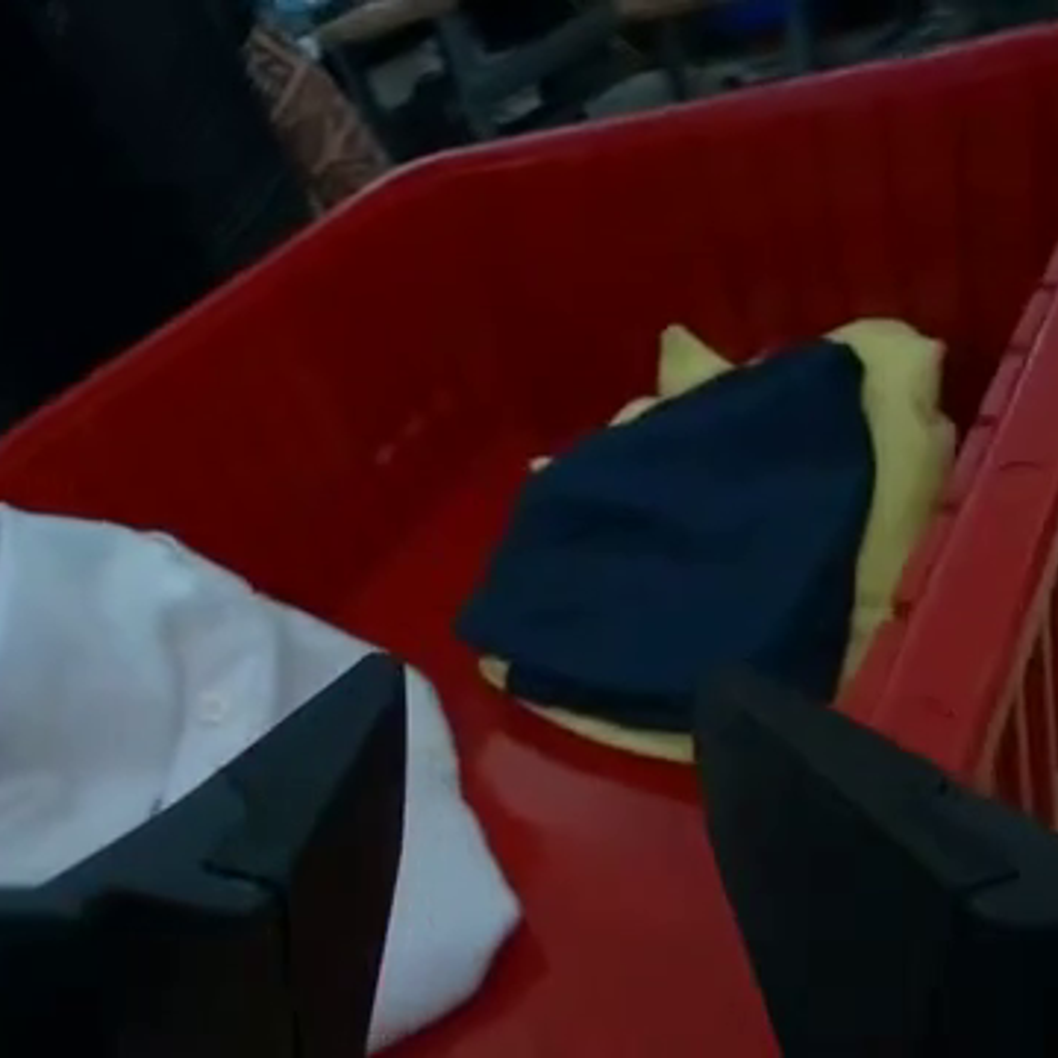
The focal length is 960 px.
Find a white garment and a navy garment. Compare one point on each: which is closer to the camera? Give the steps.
White garment: at (110, 665), depth ~ 36.4 cm
Navy garment: at (671, 574), depth ~ 43.0 cm
Comparison: 36.4 < 43.0
Closer to the camera: white garment
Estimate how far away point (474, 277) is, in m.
0.58
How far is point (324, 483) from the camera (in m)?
0.52
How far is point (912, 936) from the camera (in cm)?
6.4
